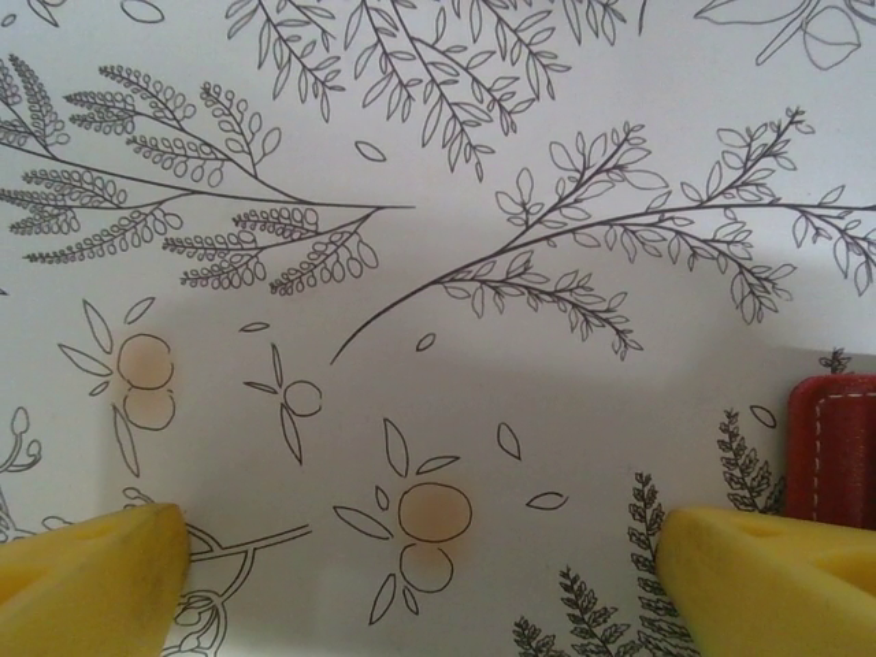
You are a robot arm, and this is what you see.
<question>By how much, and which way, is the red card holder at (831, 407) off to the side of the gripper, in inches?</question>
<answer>2.3 inches right</answer>
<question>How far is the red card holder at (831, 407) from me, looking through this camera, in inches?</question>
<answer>3.3 inches</answer>
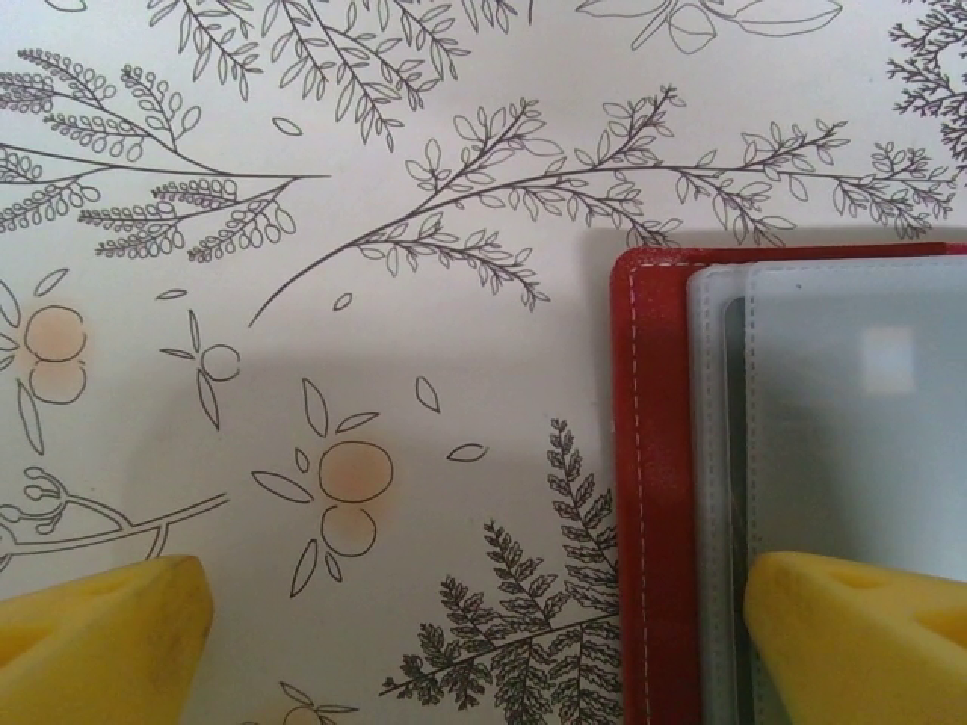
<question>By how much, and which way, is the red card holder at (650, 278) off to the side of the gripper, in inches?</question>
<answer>1.0 inches right</answer>
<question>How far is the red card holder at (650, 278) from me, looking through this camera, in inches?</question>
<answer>3.8 inches</answer>
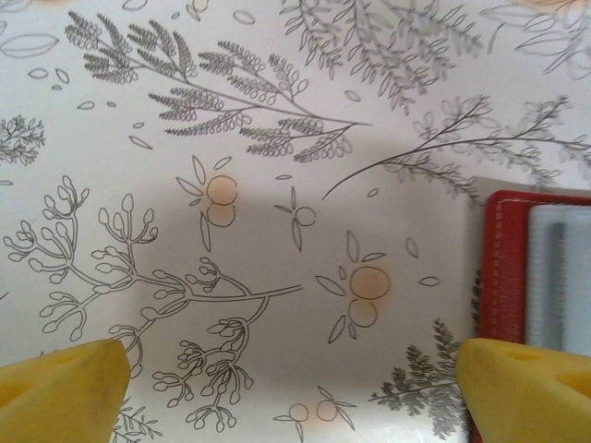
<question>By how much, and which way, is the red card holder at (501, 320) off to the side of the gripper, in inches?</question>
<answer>2.5 inches right</answer>
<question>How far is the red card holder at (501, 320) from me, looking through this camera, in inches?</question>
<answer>4.5 inches</answer>
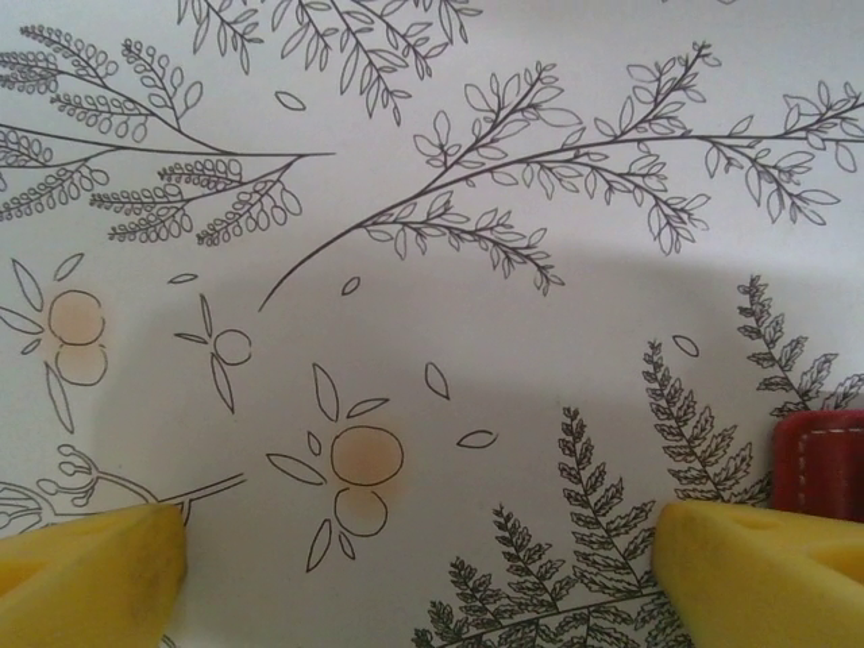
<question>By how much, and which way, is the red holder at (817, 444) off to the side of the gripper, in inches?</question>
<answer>2.3 inches right</answer>
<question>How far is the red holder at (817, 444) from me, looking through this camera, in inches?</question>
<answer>3.3 inches</answer>
